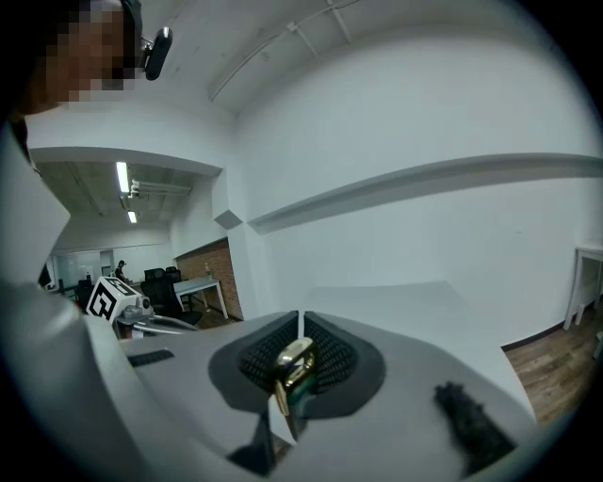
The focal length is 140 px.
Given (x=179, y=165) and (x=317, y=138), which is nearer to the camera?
(x=317, y=138)

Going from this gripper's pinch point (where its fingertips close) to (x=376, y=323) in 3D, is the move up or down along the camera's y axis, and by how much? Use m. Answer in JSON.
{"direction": "down", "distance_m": 0.307}

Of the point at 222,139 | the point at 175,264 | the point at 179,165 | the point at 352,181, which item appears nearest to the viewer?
the point at 352,181

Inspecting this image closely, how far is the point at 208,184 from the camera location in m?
2.06

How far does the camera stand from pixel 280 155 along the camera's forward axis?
112.5cm

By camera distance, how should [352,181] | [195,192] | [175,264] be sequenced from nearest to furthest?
1. [352,181]
2. [195,192]
3. [175,264]

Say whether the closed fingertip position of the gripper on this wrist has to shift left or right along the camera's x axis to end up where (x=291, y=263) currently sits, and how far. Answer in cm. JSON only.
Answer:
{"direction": "left", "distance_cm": 9.9}

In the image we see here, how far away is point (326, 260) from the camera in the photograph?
114.2 cm

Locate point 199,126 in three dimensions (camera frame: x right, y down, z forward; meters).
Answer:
(-1.131, -1.254, 1.097)

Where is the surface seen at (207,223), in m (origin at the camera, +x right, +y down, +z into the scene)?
(-1.587, -0.291, 2.117)

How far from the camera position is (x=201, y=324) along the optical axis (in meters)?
2.00

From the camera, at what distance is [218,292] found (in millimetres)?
2202

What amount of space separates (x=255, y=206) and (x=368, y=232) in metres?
1.03

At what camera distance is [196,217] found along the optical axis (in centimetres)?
242.7

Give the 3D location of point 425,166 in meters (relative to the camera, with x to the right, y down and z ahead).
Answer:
(0.704, -0.430, 0.609)

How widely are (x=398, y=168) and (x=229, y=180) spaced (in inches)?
58.63

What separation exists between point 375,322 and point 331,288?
0.57 m

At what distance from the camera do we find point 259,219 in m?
1.40

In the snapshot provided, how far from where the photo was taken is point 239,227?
4.817ft

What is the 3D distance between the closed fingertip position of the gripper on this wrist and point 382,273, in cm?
99.9

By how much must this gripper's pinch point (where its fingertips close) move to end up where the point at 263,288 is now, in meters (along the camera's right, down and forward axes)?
(-0.424, 0.470, 1.381)

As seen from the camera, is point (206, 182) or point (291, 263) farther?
point (206, 182)

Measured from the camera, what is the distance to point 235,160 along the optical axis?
1.42 m

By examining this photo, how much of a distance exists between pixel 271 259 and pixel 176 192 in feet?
9.88

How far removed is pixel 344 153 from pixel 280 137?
65.5cm

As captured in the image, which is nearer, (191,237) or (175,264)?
(191,237)

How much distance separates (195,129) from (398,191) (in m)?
1.99
